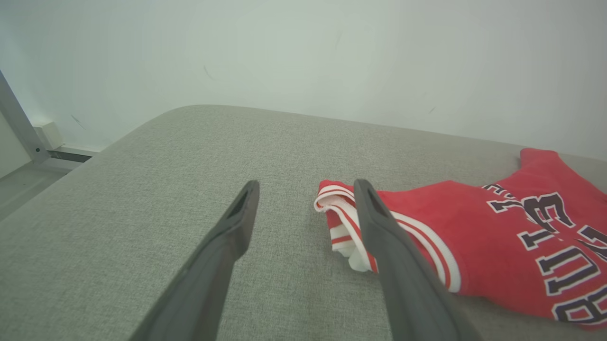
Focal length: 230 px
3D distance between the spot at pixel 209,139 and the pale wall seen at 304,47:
34.8 cm.
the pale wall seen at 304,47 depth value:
52.9 cm.
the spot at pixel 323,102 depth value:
59.2 cm.
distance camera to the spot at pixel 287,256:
19.1 cm.
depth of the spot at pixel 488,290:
15.6 cm.
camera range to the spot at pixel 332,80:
56.1 cm.
